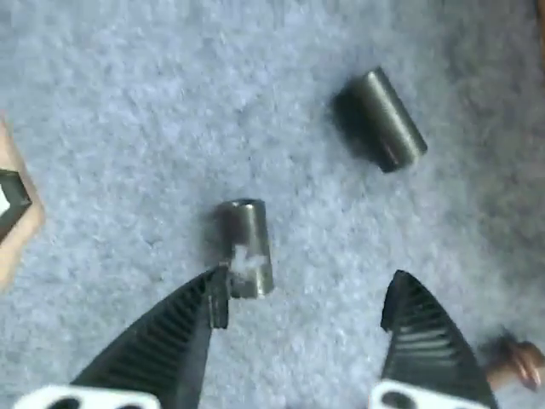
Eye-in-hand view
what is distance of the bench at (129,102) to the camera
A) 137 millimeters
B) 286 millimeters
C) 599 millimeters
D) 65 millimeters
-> A) 137 millimeters
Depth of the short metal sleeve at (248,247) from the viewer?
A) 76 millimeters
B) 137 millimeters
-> B) 137 millimeters
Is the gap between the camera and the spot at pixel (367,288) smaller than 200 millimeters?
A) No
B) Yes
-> B) Yes
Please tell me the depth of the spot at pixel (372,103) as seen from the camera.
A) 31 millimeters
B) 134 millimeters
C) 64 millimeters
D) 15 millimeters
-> B) 134 millimeters
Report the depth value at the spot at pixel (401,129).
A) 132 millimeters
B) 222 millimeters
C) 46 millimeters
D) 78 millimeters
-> A) 132 millimeters
